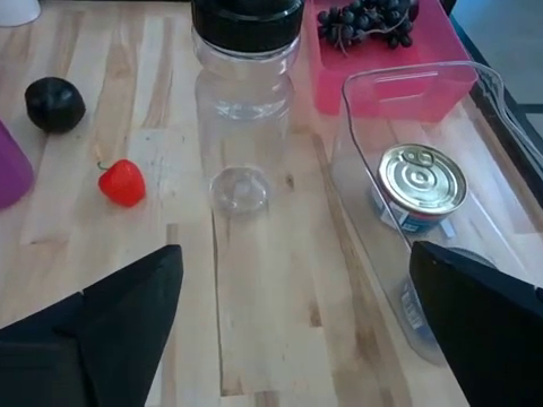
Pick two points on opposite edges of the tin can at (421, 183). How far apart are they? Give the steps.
True size ≈ 9.0 cm
Edge pixels: (405, 231), (433, 149)
Size in pixels = √((433 − 405)² + (231 − 149)²) = 87 px
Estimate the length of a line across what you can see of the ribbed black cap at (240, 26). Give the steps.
True size ≈ 6.1 cm
Edge pixels: (194, 26), (300, 26)
Size in pixels = 300 − 194 = 106 px
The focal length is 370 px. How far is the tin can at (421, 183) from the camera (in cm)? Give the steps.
Distance = focal length × true size ÷ size in pixels = 370 × 9.0 ÷ 87 = 38.3 cm
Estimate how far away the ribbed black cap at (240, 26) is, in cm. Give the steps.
Distance = focal length × true size ÷ size in pixels = 370 × 6.1 ÷ 106 = 21.3 cm
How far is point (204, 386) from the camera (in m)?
0.278
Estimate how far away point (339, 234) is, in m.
0.363
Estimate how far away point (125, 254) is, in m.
0.332
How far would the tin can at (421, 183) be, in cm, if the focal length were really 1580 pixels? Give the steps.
Distance = focal length × true size ÷ size in pixels = 1580 × 9.0 ÷ 87 = 163.4 cm
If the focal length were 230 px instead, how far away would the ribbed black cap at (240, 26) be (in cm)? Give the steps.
Distance = focal length × true size ÷ size in pixels = 230 × 6.1 ÷ 106 = 13.2 cm
